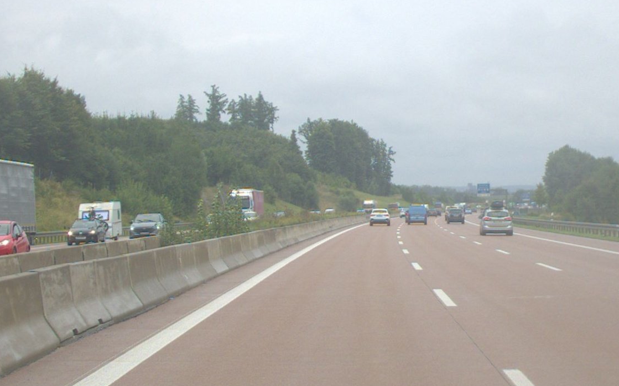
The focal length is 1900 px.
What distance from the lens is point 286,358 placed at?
18658 millimetres

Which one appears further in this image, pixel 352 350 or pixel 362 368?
pixel 352 350

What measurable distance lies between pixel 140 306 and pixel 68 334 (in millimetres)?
5889

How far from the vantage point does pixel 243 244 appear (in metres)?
47.1

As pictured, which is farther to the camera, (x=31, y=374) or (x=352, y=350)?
(x=352, y=350)

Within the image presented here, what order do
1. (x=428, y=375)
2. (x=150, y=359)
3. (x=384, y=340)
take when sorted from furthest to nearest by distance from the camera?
(x=384, y=340)
(x=150, y=359)
(x=428, y=375)

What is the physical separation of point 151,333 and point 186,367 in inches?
183

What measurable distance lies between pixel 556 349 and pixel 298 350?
2.75 meters

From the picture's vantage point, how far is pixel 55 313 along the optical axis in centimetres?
1996

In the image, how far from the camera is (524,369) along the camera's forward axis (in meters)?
17.4

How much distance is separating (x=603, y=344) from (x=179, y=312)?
7680mm

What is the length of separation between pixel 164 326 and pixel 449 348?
488cm

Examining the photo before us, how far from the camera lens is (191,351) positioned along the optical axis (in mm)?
19439

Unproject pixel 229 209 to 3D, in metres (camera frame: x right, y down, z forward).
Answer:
(-2.42, 0.49, 57.79)

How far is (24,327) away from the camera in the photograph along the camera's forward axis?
18.2 m

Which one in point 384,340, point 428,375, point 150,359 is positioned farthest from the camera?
point 384,340

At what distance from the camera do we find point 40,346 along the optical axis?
18.5m

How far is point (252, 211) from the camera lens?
189 feet

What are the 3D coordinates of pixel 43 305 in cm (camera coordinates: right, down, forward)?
(-271, 115, 1948)

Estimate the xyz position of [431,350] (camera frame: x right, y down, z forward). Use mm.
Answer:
(1275, 1632, 19730)

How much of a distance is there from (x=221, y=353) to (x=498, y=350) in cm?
288

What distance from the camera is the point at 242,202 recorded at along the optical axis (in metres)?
57.9
